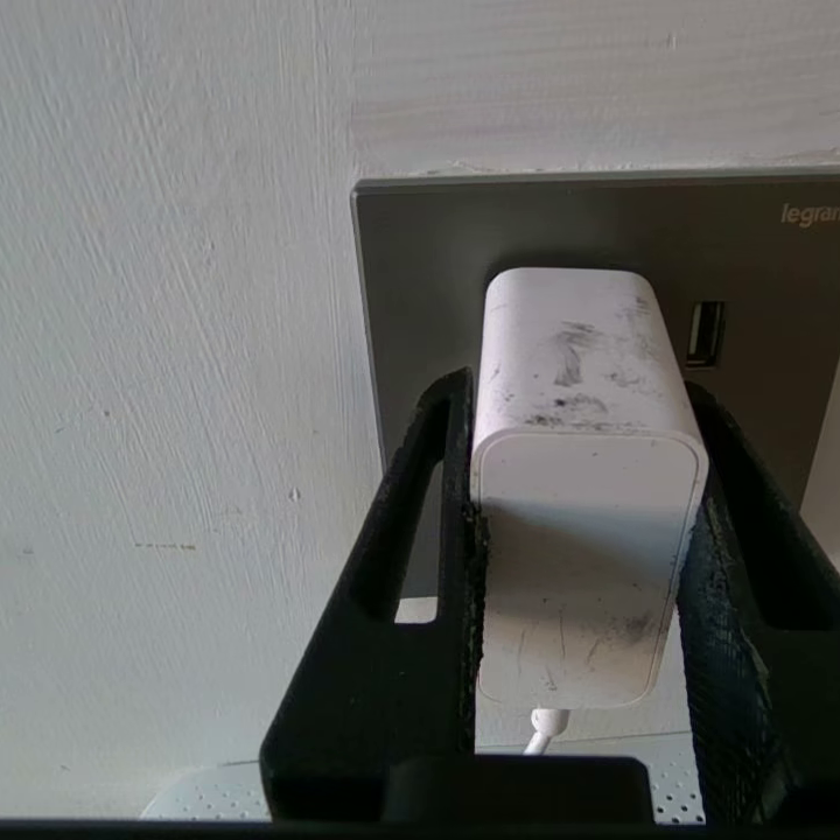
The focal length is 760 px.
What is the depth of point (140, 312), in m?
0.143
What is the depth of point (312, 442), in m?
0.159
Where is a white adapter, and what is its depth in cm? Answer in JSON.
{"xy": [587, 466], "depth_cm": 9.5}
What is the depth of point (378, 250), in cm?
12.8
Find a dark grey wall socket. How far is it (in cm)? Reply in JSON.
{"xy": [617, 223], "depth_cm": 12.6}
